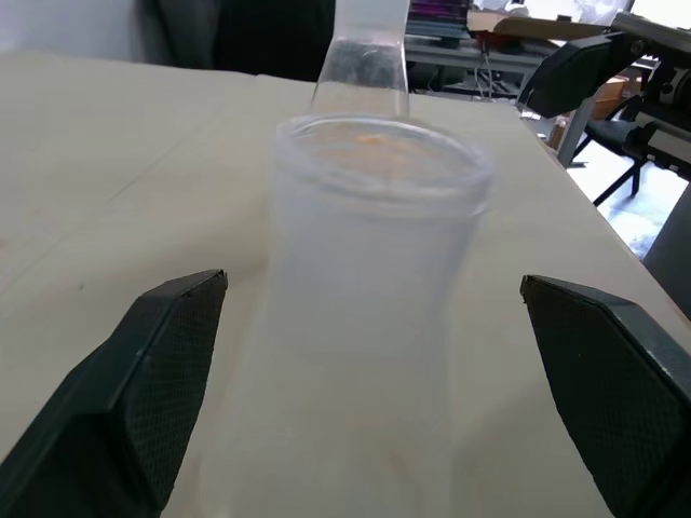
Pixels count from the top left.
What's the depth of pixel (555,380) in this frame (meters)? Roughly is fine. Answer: about 0.09m
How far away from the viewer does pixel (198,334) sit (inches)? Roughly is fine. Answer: about 3in
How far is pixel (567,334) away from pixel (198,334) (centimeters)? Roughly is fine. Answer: about 7cm
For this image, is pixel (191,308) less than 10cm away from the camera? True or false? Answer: true
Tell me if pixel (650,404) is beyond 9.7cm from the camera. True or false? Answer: false
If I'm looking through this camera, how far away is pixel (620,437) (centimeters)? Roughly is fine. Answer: about 7cm
